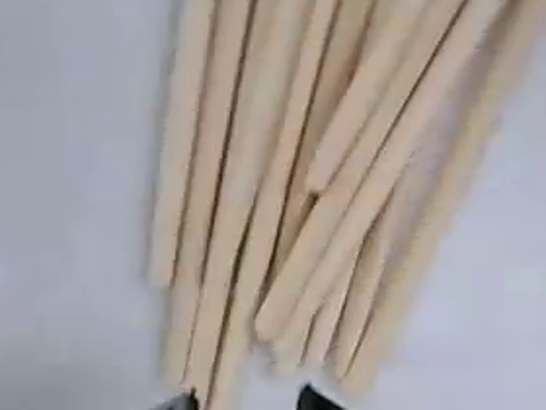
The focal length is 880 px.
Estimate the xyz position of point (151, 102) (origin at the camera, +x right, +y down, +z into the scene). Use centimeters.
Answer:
(-2.2, -1.8, 15.8)

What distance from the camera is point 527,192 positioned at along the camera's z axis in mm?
173

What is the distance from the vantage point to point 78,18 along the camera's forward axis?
0.497 feet

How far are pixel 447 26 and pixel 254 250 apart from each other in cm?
5.4

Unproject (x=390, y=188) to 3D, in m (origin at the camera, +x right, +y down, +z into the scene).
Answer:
(0.022, -0.003, 0.169)

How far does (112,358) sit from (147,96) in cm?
5.6

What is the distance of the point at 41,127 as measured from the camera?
15.8 cm

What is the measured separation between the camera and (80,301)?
6.82 inches

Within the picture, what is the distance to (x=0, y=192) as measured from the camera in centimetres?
16.2

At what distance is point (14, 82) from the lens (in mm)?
154

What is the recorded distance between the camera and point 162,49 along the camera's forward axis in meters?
0.15

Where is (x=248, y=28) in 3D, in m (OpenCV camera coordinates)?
(-0.004, -0.031, 0.157)

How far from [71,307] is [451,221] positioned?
0.250 feet

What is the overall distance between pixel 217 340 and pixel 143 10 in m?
0.07

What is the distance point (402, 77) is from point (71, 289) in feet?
0.25

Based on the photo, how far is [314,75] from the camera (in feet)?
0.52

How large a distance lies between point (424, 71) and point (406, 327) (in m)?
0.05

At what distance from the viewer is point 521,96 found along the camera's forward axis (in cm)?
16.5
